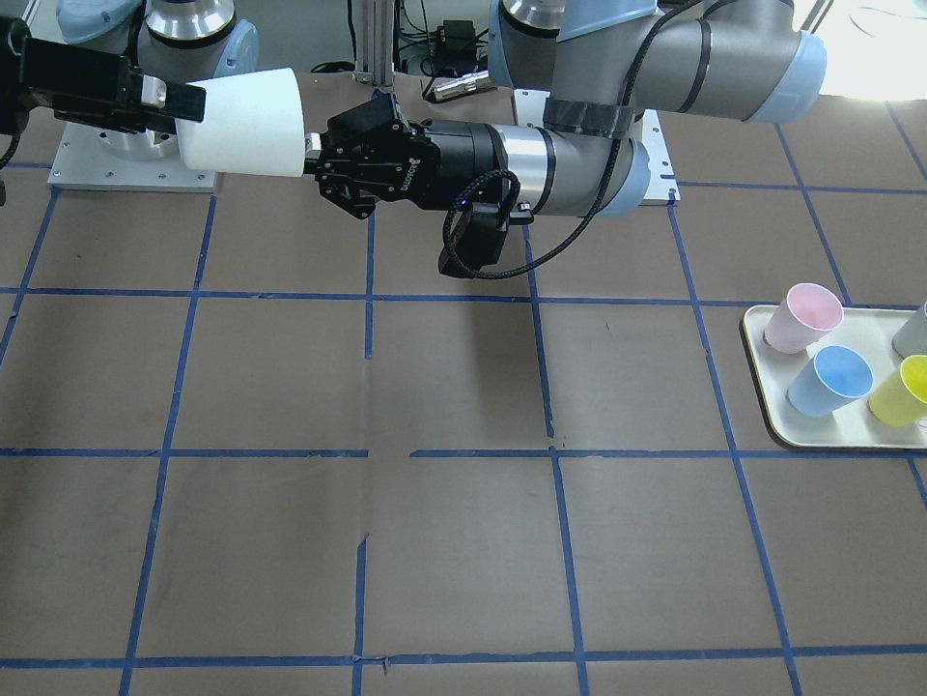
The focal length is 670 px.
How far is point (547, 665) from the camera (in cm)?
73.9
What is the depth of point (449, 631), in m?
0.752
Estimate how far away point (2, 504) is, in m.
0.800
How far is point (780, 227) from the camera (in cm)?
107.8
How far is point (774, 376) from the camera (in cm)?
93.7
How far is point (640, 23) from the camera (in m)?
0.545
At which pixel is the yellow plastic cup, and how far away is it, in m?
(919, 386), 0.884 m
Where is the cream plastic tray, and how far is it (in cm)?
(854, 389), 86.9 cm
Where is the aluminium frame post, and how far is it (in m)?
(375, 19), 1.092 m
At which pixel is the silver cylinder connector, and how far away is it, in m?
(471, 82), 1.185 m
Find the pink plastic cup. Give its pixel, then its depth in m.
(807, 311), 0.938 m
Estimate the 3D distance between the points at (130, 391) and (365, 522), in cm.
35.4
